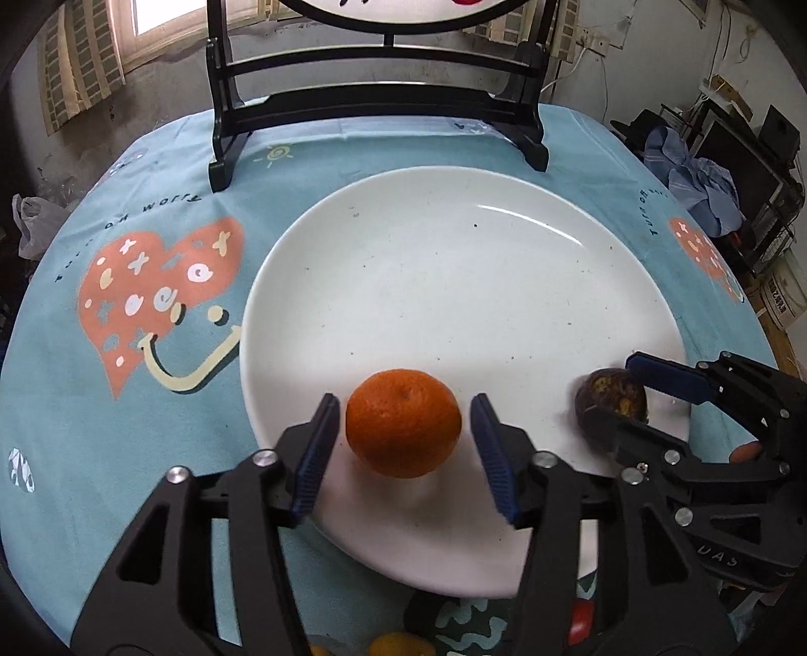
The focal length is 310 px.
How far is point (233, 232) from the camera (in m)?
0.191
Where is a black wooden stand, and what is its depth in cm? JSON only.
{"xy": [379, 106], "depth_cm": 27.4}
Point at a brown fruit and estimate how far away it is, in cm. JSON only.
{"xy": [611, 399], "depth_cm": 12.2}
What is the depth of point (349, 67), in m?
0.661
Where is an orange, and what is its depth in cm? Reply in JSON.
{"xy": [404, 423], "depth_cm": 9.9}
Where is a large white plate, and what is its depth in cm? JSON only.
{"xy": [454, 242], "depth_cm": 20.4}
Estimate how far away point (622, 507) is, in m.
0.050
